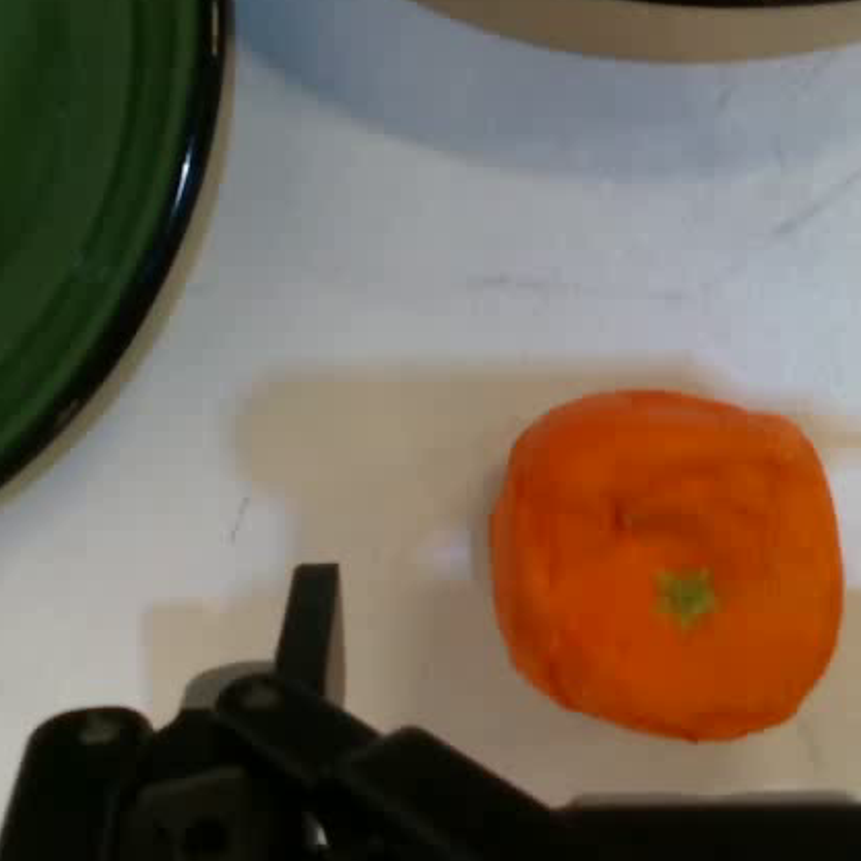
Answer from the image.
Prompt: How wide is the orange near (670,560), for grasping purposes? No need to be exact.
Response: Approx. 6 cm

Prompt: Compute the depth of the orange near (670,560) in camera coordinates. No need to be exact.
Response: Approx. 20 cm

